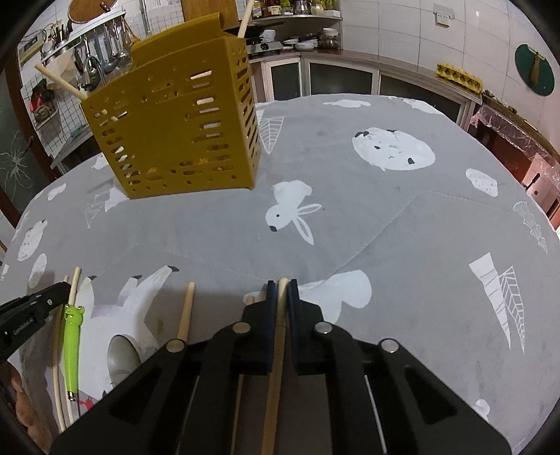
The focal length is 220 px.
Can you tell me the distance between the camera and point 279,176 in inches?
7.60

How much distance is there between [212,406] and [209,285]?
9.9 cm

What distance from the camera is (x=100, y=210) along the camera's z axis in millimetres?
195

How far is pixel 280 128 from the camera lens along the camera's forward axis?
24.8 centimetres

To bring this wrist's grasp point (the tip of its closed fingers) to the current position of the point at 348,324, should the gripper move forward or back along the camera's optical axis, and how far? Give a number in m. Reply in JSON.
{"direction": "back", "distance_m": 0.020}

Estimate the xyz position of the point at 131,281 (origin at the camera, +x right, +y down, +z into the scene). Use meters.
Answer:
(-0.117, 0.040, 0.136)

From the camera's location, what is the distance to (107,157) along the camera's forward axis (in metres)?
0.157

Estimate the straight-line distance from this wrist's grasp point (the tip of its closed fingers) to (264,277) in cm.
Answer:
1.4

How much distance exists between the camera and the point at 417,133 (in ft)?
0.784

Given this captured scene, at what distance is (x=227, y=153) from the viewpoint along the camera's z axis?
164mm

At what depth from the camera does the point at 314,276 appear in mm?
131

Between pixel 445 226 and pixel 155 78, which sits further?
pixel 445 226

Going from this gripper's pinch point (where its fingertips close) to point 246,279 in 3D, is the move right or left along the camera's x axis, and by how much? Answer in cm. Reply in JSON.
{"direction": "left", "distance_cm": 2.2}

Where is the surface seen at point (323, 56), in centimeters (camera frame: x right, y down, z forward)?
(25.9, -104.4, 96.7)

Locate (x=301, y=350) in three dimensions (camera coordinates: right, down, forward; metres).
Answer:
(0.007, 0.042, 0.066)

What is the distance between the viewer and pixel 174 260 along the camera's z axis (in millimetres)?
146

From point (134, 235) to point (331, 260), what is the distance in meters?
0.171

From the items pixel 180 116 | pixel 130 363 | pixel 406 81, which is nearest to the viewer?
pixel 130 363

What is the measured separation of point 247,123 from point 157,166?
9.1 centimetres

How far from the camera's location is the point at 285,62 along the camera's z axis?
41.08 inches

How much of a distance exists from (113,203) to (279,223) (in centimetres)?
20.4

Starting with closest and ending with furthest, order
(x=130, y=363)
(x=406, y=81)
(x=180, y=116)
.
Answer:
(x=130, y=363) → (x=180, y=116) → (x=406, y=81)

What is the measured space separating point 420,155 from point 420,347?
20.9cm

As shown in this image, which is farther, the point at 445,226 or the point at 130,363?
the point at 445,226

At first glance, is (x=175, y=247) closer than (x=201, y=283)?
No

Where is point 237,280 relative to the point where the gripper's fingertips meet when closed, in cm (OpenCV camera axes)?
(-2.9, -0.4, 0.4)

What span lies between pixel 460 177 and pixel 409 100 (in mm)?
257
